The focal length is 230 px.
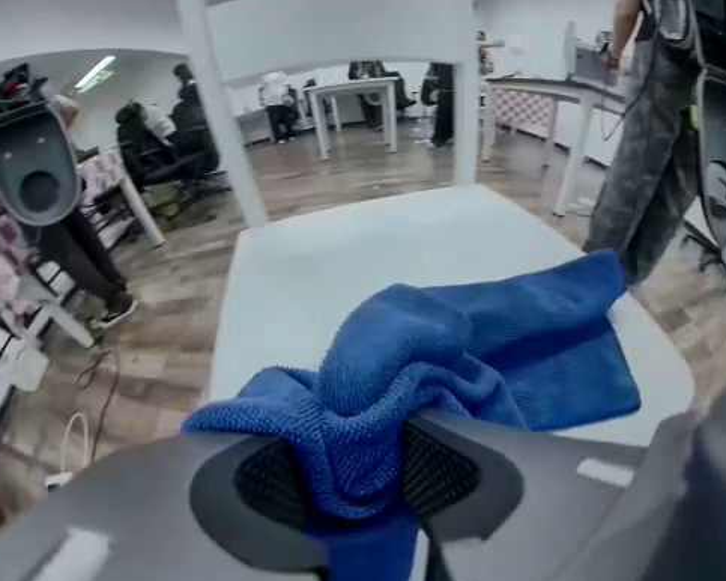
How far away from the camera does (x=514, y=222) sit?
10.44 inches

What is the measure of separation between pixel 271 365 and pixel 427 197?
12.00 inches

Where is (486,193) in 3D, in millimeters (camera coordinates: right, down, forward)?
(198, -156, 327)

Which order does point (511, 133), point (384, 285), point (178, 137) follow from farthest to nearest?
point (511, 133)
point (178, 137)
point (384, 285)

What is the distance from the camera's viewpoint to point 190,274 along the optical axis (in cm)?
101.8

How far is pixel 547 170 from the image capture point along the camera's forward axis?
1783 millimetres

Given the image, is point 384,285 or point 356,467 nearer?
point 356,467

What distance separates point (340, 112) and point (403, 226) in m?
5.592

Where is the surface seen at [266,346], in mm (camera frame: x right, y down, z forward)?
(-76, 45, 168)

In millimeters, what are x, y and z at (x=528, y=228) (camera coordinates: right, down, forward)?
(213, -81, 253)

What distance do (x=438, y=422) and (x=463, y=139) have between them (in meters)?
0.386

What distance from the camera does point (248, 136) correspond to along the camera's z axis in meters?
4.339

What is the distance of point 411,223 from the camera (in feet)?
0.902

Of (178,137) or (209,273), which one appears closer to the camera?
(209,273)

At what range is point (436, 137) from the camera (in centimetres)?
237.0

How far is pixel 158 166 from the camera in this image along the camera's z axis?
1.480 metres

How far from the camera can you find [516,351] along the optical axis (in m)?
0.127

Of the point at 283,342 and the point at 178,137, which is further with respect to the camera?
the point at 178,137

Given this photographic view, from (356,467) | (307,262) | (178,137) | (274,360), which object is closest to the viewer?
(356,467)

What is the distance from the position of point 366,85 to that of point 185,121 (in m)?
1.715

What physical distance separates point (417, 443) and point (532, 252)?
246 mm

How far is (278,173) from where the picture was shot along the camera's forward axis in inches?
85.49

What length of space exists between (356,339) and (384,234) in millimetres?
193
